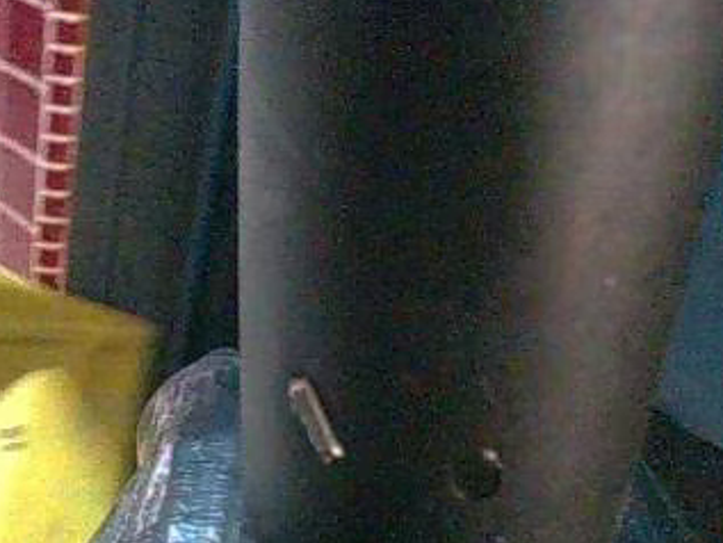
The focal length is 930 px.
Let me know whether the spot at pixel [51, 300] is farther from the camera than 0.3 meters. Yep.
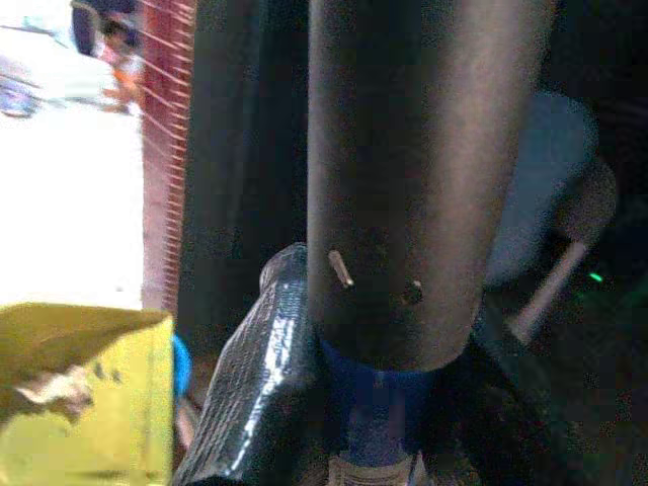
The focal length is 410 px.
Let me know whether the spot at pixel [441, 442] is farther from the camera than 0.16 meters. Nope.
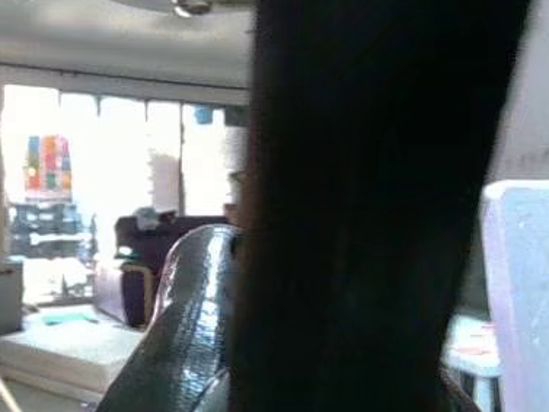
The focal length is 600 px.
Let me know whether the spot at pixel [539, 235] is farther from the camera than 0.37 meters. Yep.
